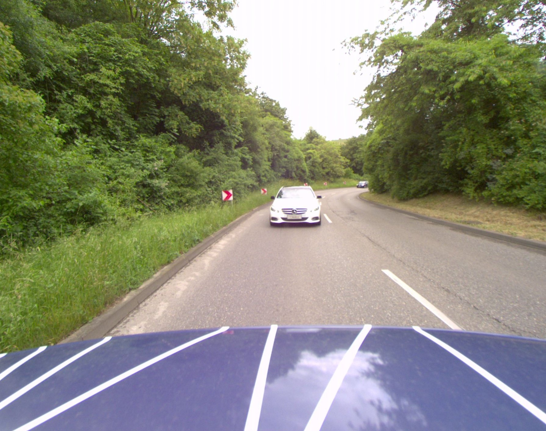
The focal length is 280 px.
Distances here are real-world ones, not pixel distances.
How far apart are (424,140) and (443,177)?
12.2ft

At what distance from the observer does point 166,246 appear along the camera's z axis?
548cm

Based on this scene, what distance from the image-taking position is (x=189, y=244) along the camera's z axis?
250 inches

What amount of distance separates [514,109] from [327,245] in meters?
8.38

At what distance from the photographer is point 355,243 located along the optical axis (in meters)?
7.66

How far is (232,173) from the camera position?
17023 millimetres

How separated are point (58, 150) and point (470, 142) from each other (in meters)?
12.5

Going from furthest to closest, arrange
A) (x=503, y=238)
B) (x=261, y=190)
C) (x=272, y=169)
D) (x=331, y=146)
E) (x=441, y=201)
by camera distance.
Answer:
(x=331, y=146) → (x=272, y=169) → (x=261, y=190) → (x=441, y=201) → (x=503, y=238)

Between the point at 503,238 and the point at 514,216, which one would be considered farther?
the point at 514,216

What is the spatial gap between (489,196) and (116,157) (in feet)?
41.9

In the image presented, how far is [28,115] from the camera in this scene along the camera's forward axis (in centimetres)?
369

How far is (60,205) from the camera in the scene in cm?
627

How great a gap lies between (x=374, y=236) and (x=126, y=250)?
21.9ft

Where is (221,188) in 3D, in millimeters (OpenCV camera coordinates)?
(-2659, -1420, 14063)

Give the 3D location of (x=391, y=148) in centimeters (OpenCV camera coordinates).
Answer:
(783, -444, 1793)

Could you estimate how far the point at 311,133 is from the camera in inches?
2396

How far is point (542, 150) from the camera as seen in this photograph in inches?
333

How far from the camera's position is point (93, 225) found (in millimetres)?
7067

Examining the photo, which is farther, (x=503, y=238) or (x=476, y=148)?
(x=476, y=148)

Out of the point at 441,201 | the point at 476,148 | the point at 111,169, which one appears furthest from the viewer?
the point at 441,201

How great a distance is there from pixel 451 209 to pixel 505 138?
374 cm

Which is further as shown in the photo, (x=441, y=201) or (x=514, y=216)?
(x=441, y=201)

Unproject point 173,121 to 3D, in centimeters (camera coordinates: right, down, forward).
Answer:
(-435, -409, 1170)
